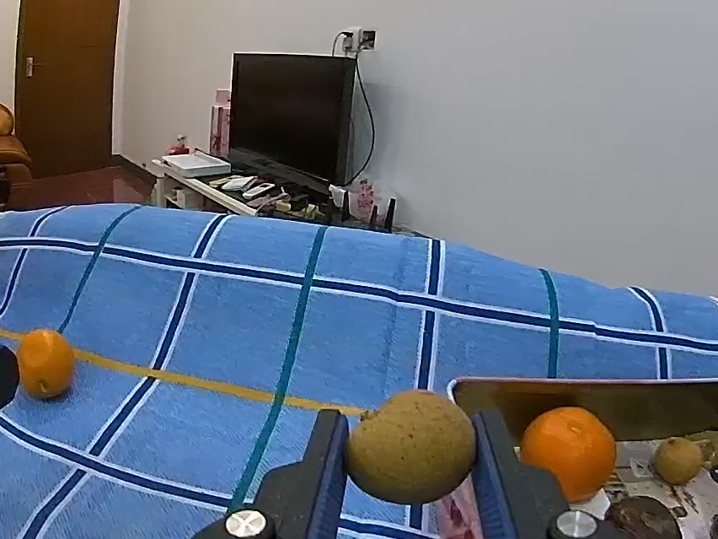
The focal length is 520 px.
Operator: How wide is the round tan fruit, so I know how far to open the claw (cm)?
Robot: around 2.8 cm
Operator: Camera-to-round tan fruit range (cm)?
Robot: around 10.4 cm
